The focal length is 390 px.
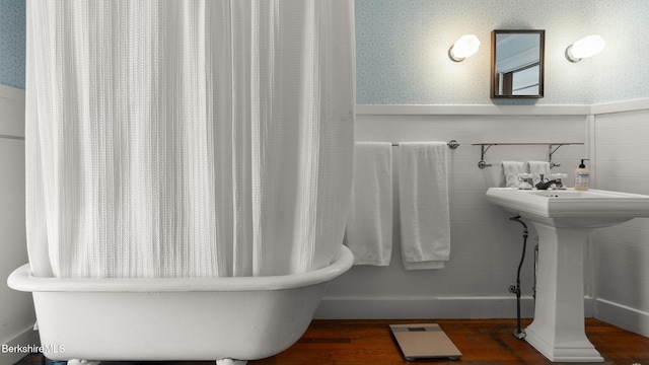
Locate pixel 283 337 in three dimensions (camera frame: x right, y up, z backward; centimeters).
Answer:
(-12, -46, -117)

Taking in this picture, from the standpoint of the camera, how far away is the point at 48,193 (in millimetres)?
1127

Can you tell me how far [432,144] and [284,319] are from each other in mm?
1399

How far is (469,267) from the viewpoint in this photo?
2293 mm

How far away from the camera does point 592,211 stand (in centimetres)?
161

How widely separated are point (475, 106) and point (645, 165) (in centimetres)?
89

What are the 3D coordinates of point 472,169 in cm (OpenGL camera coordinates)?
(85, 7, -228)

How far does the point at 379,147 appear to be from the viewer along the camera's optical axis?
7.09 feet

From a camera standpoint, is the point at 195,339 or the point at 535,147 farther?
the point at 535,147

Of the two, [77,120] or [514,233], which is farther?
[514,233]

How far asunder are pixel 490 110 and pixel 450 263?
913mm

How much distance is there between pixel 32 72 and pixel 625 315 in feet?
9.34

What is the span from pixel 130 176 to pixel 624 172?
7.86 feet

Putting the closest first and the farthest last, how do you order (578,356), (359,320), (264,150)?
(264,150)
(578,356)
(359,320)

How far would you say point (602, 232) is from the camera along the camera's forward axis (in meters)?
2.24

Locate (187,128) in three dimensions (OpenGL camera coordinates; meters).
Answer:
(-0.39, 0.15, -1.11)

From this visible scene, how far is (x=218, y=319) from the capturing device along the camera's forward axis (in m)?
1.12

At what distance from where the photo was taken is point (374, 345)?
1.94 metres

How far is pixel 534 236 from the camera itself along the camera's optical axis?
2.29 meters

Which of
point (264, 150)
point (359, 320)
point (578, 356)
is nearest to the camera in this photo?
point (264, 150)

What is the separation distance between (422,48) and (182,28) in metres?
1.54

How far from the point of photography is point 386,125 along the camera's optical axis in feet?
7.45
